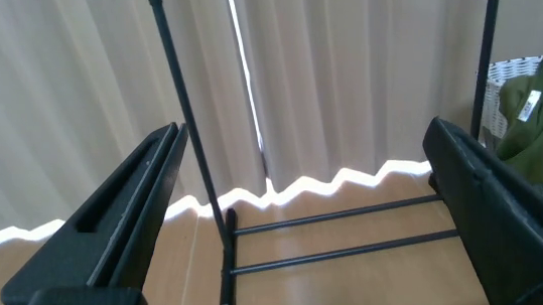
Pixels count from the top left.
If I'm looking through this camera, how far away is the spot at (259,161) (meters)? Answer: Roughly 1.183 m
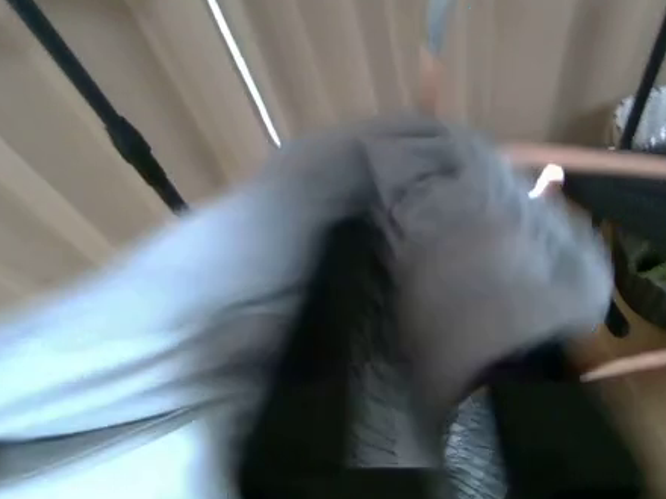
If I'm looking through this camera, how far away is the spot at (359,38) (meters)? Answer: Roughly 0.834 m
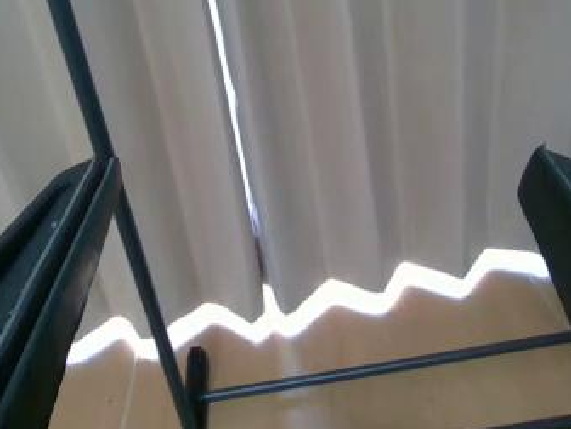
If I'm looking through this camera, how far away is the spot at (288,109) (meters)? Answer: Roughly 0.919 m
